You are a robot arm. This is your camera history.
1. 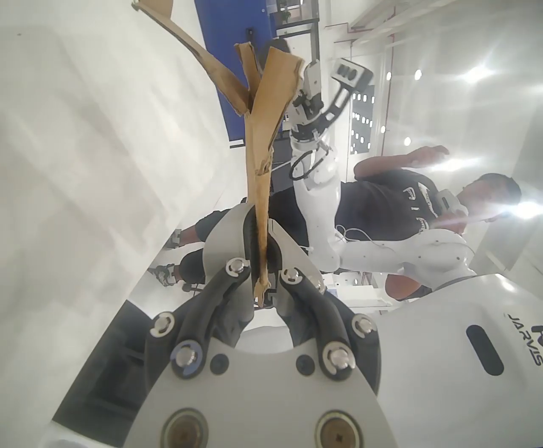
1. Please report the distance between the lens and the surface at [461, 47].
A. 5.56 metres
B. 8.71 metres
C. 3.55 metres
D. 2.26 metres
C
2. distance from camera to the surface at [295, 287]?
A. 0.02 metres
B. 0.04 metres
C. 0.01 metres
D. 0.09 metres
D
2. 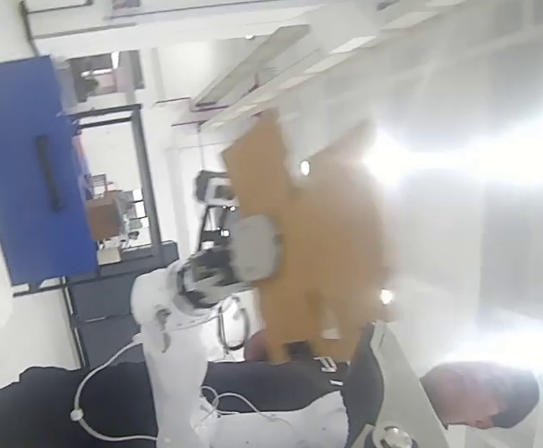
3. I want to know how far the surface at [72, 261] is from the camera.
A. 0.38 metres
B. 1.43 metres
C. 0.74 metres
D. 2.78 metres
C
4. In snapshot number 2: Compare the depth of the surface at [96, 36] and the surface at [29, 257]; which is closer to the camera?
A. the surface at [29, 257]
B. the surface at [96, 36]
A
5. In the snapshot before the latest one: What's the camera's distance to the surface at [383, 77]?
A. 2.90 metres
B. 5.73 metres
B
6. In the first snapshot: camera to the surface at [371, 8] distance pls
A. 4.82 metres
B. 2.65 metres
A
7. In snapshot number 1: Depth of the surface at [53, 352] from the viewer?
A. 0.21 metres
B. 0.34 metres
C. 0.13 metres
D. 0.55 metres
C
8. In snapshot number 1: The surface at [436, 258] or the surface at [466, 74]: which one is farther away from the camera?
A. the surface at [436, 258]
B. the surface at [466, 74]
B
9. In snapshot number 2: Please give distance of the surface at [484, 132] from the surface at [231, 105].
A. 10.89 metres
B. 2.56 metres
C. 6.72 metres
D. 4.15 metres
D
